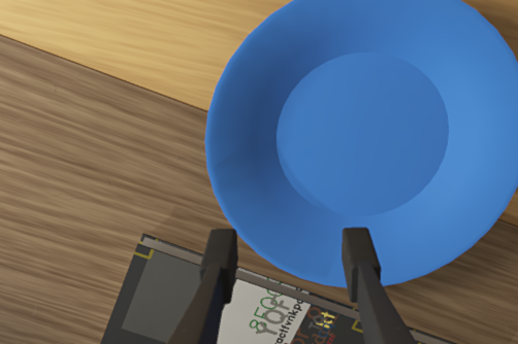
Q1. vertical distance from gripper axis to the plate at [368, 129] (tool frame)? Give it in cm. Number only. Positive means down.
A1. -1.0

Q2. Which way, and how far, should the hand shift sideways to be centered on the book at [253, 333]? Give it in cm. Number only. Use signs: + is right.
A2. -2.2

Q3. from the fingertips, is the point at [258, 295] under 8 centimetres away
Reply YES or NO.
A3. NO

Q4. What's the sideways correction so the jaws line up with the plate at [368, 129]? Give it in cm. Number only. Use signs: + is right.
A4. 4.4

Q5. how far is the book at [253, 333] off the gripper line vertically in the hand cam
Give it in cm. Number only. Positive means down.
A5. 11.8

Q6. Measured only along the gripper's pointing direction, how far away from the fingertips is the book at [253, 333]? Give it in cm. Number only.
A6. 9.8

